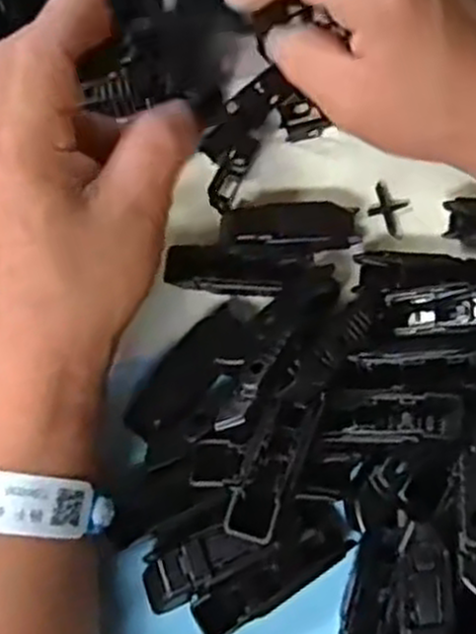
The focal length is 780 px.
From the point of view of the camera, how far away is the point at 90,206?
0.30 meters

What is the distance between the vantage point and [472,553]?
0.30 m

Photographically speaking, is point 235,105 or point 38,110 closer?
point 38,110

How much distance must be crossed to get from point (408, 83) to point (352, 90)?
2.4 cm

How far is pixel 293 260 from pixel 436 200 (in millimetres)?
79

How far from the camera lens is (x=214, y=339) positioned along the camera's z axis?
1.202 ft

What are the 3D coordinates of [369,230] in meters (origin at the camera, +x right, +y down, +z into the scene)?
(0.065, -0.044, 0.381)

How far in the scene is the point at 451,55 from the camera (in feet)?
0.94

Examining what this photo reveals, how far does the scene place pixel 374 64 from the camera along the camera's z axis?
29.7 cm

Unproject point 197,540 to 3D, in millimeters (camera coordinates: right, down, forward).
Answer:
(-14, 86, 325)

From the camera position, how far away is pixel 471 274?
0.35 metres

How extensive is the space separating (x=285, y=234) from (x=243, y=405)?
0.09 meters

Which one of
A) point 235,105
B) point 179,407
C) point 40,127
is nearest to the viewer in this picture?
point 40,127

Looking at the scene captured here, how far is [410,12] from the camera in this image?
11.07 inches

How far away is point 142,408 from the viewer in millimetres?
364

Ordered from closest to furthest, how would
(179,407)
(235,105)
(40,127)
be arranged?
(40,127) → (179,407) → (235,105)

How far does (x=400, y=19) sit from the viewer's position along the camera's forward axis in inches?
11.16

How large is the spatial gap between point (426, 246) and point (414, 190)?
0.03m

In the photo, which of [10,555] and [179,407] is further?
[179,407]

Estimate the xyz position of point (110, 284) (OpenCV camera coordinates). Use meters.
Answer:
(-0.046, -0.014, 0.309)

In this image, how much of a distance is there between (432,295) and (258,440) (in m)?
0.10

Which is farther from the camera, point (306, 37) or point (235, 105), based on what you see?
point (235, 105)
